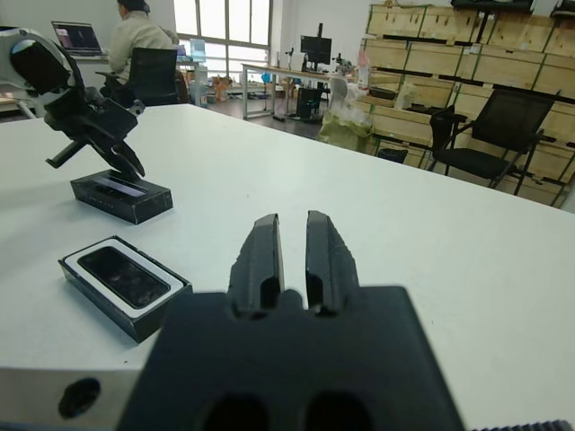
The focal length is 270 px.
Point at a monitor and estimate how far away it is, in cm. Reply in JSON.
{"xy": [76, 36], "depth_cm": 216.8}
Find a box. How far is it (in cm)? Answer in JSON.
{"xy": [142, 321], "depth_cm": 18.3}
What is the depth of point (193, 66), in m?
3.448
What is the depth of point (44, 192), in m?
0.344
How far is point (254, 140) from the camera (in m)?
0.674
